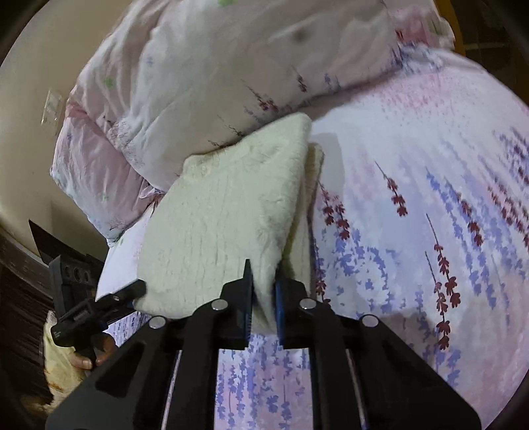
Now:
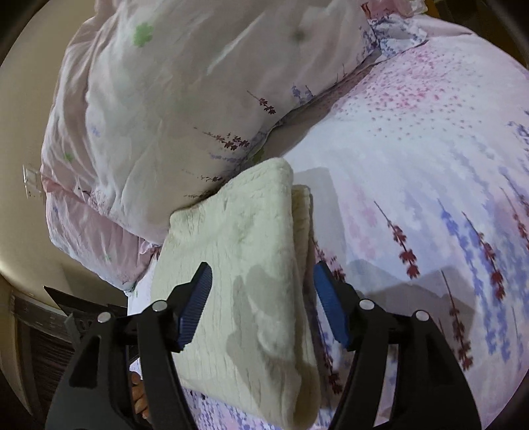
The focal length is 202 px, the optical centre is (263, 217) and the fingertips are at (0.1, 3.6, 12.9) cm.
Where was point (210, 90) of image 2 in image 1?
[264, 56]
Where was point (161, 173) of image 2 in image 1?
[196, 112]
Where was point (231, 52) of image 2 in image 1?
[290, 33]
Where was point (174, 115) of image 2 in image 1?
[229, 65]
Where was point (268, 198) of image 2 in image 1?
[289, 140]
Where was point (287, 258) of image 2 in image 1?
[297, 185]
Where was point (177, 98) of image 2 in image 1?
[237, 53]
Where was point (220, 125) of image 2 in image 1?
[262, 86]
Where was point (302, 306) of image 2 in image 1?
[307, 221]
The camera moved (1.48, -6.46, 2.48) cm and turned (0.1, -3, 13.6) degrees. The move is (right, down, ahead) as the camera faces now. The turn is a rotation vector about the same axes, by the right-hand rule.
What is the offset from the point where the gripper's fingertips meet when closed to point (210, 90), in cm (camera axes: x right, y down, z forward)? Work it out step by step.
In image 1: (264, 56)
Lens distortion: too large to triangulate
Estimated depth ~ 15.1 cm
Right of the camera ~ -4.8 cm
Down from the camera ~ -11.4 cm
Offset = (right, down, depth) - fingertips = (-4.8, -11.4, 15.1) - (0.1, 3.6, 12.9) = (-4.9, -15.0, 2.2) cm
Is that point where the fingertips would close? no
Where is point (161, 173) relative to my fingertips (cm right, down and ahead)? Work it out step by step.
In image 1: (196, 112)
Lens distortion: too large to triangulate
Estimated depth ~ 21.9 cm
Right of the camera ~ -12.5 cm
Down from the camera ~ -5.4 cm
Offset = (right, down, depth) - fingertips = (-12.5, -5.4, 21.9) - (0.1, 3.6, 12.9) = (-12.6, -9.0, 9.0) cm
Is that point where the fingertips would close? no
